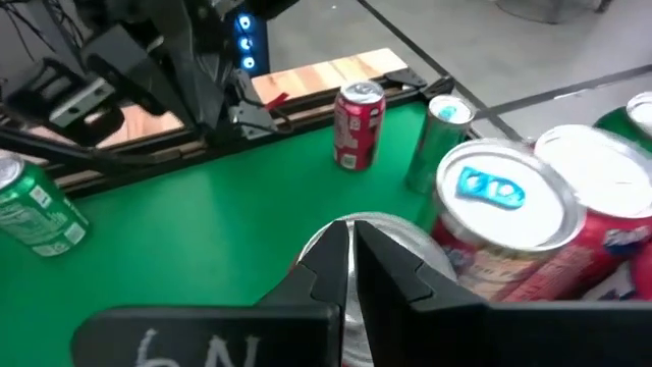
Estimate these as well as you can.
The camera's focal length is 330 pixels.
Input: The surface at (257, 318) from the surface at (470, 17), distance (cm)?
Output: 310.5 cm
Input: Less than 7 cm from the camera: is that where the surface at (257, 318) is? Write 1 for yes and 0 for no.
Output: 1
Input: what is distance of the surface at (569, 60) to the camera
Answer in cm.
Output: 221.5 cm
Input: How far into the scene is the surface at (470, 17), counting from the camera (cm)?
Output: 260.0 cm
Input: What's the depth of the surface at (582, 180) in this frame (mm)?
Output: 143 mm
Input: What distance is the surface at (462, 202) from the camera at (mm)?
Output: 121 mm
